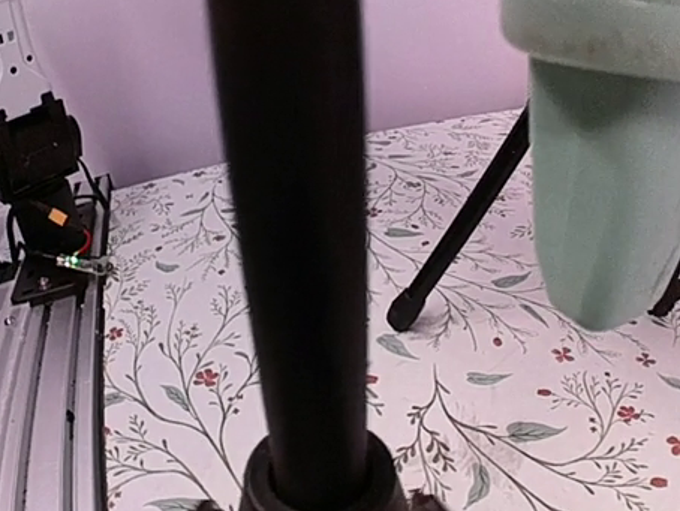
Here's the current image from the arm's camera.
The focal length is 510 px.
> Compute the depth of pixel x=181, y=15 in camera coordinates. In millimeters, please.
591 millimetres.
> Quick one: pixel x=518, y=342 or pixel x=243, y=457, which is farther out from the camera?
Pixel x=518, y=342.
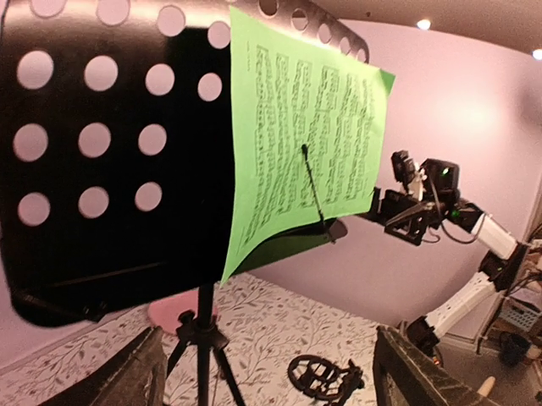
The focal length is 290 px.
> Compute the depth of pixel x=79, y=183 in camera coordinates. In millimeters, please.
156 millimetres.
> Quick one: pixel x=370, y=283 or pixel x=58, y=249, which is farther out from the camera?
Pixel x=370, y=283.
